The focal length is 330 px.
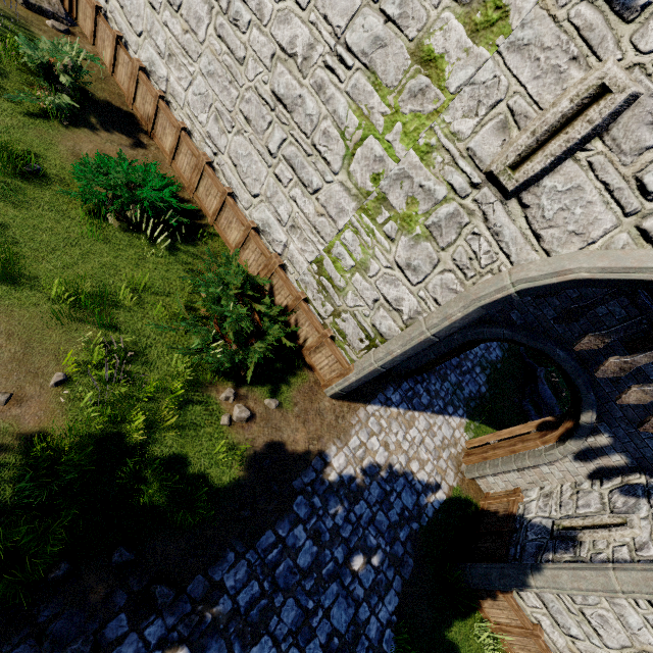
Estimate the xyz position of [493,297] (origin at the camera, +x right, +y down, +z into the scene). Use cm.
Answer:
(245, -43, 479)

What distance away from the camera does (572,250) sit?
13.9 ft

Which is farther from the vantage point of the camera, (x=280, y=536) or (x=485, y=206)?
(x=280, y=536)

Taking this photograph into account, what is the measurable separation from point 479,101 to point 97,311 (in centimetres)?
661

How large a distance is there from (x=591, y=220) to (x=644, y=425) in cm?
329

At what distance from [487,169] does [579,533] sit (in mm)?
7019

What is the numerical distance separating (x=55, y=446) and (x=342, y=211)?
19.0 ft

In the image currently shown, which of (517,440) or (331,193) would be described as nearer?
(331,193)

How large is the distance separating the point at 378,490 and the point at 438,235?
216 inches

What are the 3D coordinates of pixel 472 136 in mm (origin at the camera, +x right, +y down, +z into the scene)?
(2013, -2616, 4488)

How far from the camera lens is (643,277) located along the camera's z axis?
3756 mm

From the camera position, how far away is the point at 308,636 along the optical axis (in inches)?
202

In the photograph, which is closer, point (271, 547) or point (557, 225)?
point (557, 225)

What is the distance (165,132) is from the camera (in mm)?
8156

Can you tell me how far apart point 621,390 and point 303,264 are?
6.94m

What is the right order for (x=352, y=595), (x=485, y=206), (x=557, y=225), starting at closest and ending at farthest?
(x=557, y=225)
(x=485, y=206)
(x=352, y=595)

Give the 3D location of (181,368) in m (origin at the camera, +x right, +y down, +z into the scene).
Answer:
(-2.64, 0.77, 5.93)

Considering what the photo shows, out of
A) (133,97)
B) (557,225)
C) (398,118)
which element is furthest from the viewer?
(133,97)

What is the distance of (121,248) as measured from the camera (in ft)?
21.4

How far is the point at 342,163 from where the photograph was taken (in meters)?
5.80

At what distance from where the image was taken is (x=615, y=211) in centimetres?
389

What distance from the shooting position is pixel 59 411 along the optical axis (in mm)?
4723

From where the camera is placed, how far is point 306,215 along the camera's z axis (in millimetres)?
6645
